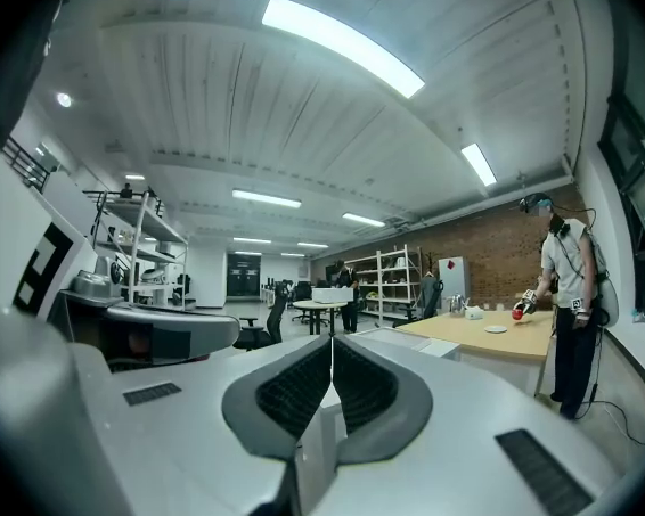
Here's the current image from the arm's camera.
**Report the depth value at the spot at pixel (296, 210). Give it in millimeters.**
Around 4103 mm.

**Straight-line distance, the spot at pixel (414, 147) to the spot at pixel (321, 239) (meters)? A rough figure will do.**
~4.62 m

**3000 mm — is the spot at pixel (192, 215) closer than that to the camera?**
no

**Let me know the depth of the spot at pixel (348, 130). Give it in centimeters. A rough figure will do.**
173 cm from the camera.

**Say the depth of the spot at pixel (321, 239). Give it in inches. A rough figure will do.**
Approximately 247 in.

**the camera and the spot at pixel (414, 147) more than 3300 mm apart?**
no

